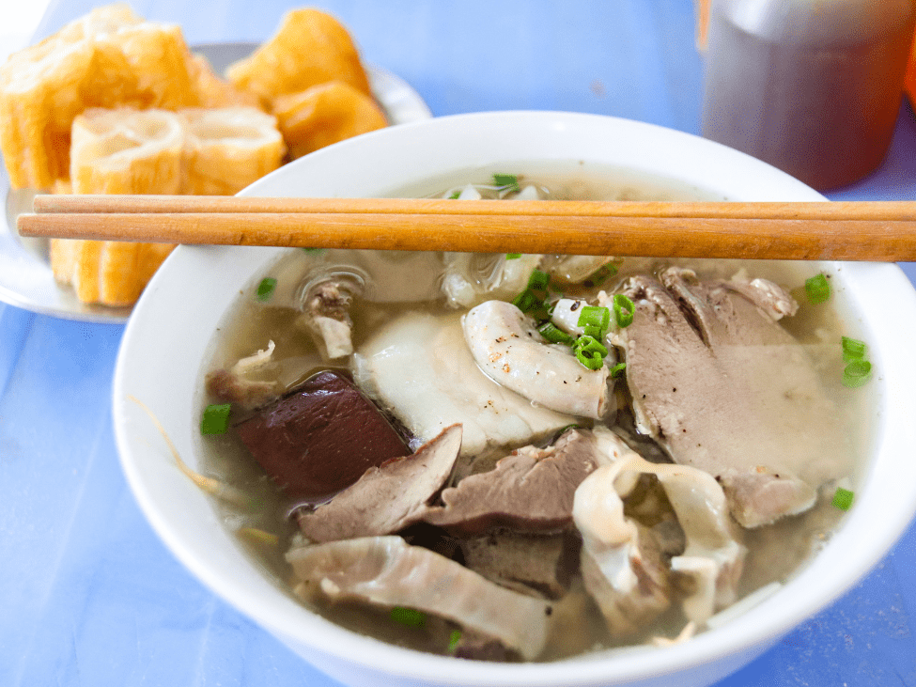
1. how long is the thing, the sliced meat at column 422, row 588
5.4 centimetres
2. From this photo, how wide is the soup broth?
15.4 centimetres
3. Estimate the true distance between the cooked pork intestine at column 633, row 551 and the sliced pork liver at column 729, row 390.
5.7 centimetres
4. Determine the physical width of the sliced pork liver at column 729, row 390.
4.0 centimetres
5. depth from camera for the cooked pork intestine at column 633, row 551
23.0 centimetres
